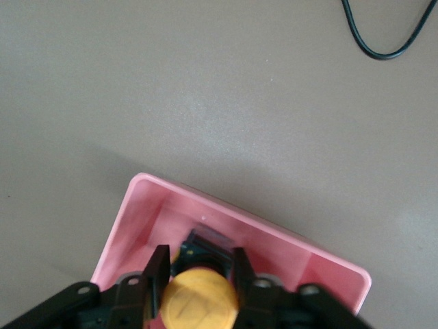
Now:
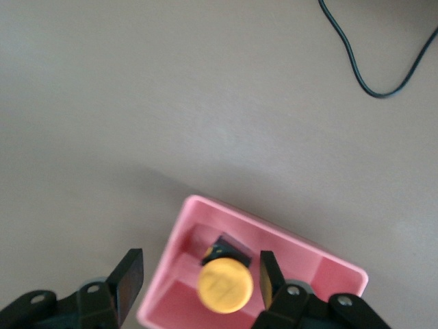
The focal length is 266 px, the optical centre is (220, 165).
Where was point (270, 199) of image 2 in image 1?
[249, 184]
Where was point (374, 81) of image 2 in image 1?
[375, 38]
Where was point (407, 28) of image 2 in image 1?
out of view
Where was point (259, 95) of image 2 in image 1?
[235, 56]
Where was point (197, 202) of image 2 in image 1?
[150, 185]
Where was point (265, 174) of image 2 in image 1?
[243, 153]
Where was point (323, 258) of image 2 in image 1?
[312, 255]
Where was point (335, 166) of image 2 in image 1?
[326, 142]
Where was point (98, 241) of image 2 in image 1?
[38, 237]
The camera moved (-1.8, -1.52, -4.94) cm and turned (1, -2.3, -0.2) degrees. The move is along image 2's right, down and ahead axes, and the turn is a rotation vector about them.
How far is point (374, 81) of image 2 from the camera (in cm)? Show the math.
Same point in image 1: (375, 38)
Lens distortion: small
Corrected for the turn = (375, 38) rotated by (-1, 2.3, 0.2) degrees = (389, 41)
Shift in y = 41 - 81 = -40 px
Pixels from centre = 41 - 165 = -124 px
Depth = (focal length * move down - pixels from centre * move ahead) / shift = (266 * (-1.52) - (-124) * (-4.94)) / (-40) = (-404.32 - 612.56) / (-40) = -1016.88 / (-40) = 25.4 cm
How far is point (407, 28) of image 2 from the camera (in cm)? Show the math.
Same point in image 1: out of view, so can't triangulate
Depth by eye: about 25.4 cm
